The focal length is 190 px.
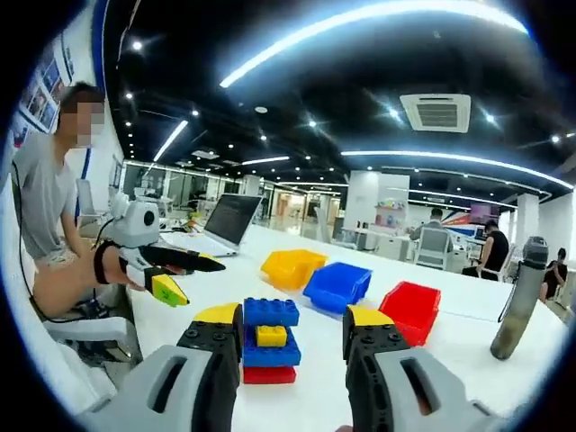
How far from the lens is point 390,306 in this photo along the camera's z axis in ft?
1.010

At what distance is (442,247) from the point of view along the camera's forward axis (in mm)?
1885

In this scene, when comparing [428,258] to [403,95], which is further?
[428,258]

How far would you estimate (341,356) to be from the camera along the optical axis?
0.231 metres

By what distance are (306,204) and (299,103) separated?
102.25 inches

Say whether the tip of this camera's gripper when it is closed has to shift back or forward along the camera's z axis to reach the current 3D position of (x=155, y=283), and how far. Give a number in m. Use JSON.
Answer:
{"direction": "forward", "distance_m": 0.033}

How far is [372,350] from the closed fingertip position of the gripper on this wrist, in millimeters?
75

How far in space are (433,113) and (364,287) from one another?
246.1cm

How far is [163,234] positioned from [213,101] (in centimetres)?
307.5

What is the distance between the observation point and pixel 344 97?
2.315 m

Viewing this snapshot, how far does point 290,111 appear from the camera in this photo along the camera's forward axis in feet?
9.692

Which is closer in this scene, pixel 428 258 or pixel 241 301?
pixel 241 301

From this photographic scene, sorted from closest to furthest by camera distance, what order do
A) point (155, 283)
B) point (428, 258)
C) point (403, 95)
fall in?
point (155, 283), point (403, 95), point (428, 258)

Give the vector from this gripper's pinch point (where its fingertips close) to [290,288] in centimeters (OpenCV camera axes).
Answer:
(-1.6, 13.6, 35.9)

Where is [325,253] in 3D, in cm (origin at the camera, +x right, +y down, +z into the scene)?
(17.9, 19.3, 99.9)

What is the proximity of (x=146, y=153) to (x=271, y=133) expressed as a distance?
4.187 m

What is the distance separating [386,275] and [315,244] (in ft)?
2.010

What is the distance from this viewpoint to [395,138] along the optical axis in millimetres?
3003

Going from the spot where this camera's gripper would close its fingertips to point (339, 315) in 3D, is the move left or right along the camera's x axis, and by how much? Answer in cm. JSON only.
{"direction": "right", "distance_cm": 9.3}

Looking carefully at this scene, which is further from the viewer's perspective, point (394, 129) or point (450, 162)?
point (450, 162)

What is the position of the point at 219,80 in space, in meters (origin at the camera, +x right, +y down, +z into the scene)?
(-1.108, -2.083, 2.164)

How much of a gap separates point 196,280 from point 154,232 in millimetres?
229

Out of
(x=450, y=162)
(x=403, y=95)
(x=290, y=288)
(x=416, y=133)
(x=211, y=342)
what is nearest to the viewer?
(x=211, y=342)

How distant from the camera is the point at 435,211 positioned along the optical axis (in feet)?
6.963

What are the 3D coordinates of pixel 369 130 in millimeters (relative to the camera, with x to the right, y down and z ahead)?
(1428, -1603, 3035)

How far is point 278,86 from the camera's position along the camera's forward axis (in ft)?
7.594

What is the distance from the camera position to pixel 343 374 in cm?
19.0
